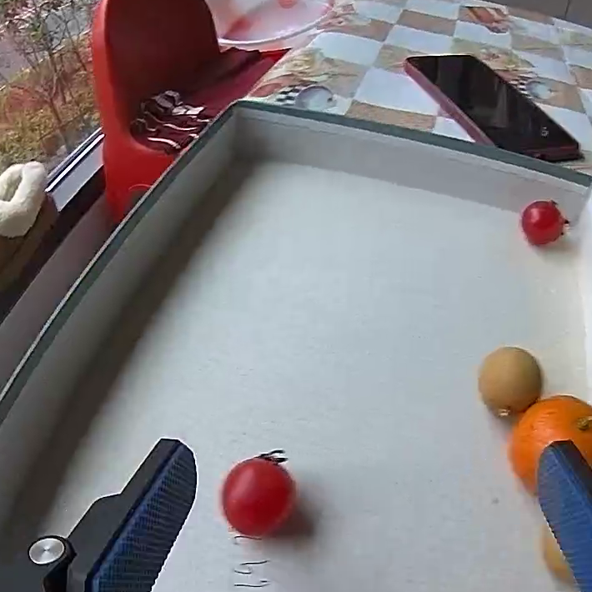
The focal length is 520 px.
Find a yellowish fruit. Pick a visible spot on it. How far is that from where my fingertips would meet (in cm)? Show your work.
Where the fingertips would meet: at (365, 441), depth ≈ 13.1 cm
Yellowish fruit: at (510, 375), depth ≈ 17.1 cm
Ahead = object depth - fingertip depth = 17.1 - 13.1 = 4.0 cm
Right of the fingertips ≈ 5.0 cm
Down from the fingertips ≈ -1.1 cm
Total distance = √(ahead² + right² + down²) = √(4.0² + 5.0² + (-1.1)²) = 6.5 cm
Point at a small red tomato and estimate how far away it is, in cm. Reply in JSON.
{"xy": [256, 492], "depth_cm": 13.8}
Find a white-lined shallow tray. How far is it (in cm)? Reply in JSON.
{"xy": [311, 292], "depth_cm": 22.1}
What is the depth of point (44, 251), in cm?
79.2
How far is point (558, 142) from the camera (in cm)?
32.6
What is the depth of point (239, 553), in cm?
14.4
